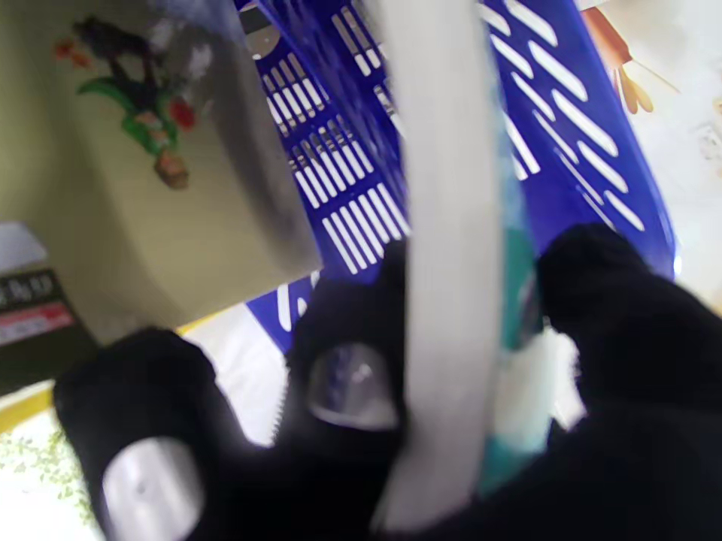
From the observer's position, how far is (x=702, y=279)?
46.7cm

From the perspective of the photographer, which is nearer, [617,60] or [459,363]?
[459,363]

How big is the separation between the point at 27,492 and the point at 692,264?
0.708 m

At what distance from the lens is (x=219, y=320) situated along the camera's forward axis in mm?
406

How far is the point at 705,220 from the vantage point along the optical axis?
18.52 inches

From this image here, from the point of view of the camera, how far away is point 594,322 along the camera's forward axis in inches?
2.81

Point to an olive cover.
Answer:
(7, 187)

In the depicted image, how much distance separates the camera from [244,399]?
15.82 inches

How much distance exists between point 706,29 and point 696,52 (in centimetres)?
3.4

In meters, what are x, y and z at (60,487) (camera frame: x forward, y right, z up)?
(0.358, -0.281, -0.203)

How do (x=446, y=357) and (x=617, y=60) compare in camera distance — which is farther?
(x=617, y=60)

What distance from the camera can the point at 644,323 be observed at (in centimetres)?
6.7

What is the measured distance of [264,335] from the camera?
412 millimetres

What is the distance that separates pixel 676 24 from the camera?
0.484 metres

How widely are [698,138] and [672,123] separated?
0.034 meters

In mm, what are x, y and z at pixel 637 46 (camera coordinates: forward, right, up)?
(473, 305, 248)

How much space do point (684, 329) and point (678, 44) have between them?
1.908 feet
